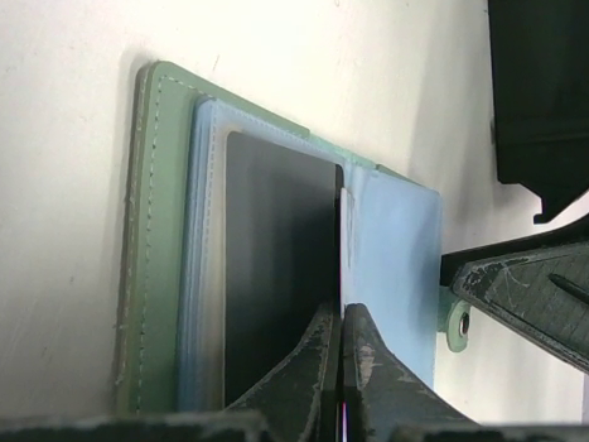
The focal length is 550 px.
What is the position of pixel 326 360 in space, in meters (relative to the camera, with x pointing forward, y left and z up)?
(0.101, -0.006, -0.026)

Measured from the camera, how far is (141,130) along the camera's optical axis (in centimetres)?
11.7

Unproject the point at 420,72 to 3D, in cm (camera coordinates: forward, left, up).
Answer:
(23.8, -5.6, 6.5)

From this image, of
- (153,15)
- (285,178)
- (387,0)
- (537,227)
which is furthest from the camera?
(537,227)

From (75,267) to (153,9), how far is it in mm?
57

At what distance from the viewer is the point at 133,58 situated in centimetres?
11.8

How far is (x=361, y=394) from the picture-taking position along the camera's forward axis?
0.273ft

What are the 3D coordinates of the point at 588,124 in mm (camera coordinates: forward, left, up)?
(294, -166, 55)

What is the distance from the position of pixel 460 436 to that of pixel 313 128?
5.72 inches

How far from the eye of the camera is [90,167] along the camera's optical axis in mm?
109

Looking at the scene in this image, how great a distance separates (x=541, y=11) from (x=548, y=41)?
1.7cm

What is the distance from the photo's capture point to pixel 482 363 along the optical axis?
30.8 centimetres

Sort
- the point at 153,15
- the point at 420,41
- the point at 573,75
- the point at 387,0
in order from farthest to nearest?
the point at 573,75 > the point at 420,41 > the point at 387,0 > the point at 153,15

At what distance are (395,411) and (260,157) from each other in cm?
8.4

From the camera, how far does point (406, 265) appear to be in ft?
0.683

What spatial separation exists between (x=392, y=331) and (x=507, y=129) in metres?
0.184

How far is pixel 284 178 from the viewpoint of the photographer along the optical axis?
15.2cm

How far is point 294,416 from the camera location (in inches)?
2.98

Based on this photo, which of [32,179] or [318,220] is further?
[318,220]

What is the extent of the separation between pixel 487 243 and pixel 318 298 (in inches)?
7.57

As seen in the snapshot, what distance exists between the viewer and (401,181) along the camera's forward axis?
0.683 feet

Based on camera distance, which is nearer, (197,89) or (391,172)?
(197,89)

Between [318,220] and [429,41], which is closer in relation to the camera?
[318,220]
